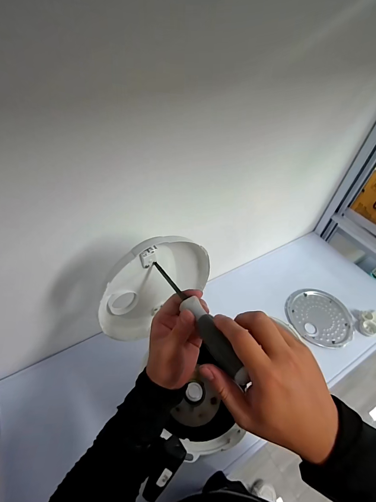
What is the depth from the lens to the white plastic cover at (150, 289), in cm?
41.7
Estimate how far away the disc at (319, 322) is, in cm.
73.8
